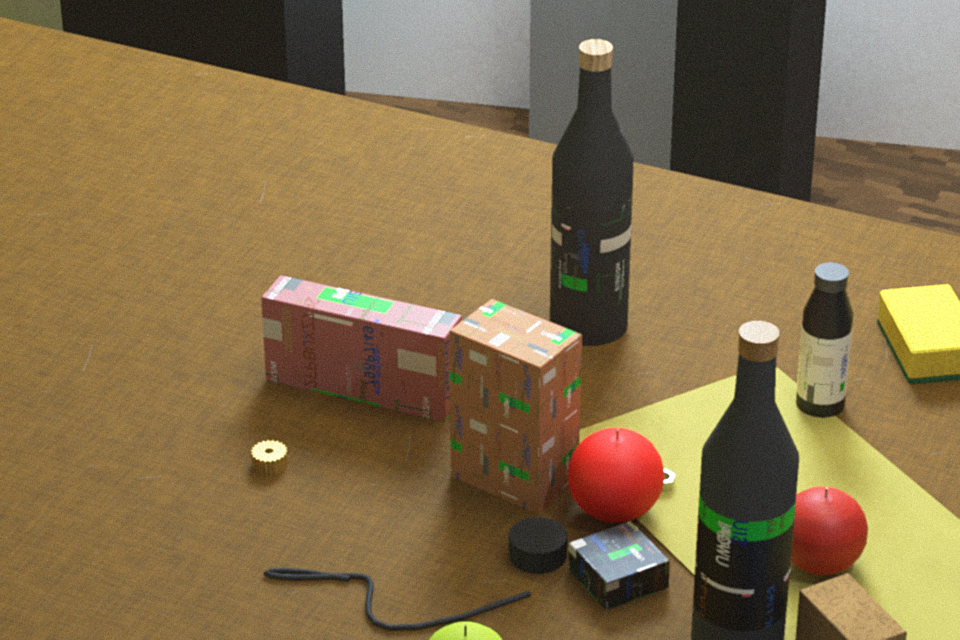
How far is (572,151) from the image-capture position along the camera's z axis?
92.63 inches

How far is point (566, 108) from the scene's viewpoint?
428.9cm

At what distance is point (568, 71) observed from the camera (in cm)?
425.0

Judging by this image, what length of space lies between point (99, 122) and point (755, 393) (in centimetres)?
111.5

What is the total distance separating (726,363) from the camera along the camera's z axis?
2428 millimetres

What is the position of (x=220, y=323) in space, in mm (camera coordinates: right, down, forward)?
(-252, 3, 2486)

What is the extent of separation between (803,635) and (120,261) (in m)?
0.86

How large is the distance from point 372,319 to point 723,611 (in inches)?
18.55

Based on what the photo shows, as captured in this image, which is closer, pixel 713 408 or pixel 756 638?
pixel 756 638

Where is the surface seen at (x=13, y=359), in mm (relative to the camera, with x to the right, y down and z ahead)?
(-443, 38, 2435)

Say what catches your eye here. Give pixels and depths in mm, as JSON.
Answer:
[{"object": "box", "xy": [514, 404], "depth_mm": 2187}, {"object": "gear", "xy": [269, 458], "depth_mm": 2276}]

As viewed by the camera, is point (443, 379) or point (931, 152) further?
point (931, 152)

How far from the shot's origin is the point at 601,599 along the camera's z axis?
2.13 metres

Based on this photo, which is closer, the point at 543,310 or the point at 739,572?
the point at 739,572

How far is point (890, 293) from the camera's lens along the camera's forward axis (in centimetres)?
245.9

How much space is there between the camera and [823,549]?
6.953ft

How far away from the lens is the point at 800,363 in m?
2.34

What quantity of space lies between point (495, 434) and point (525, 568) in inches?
4.93
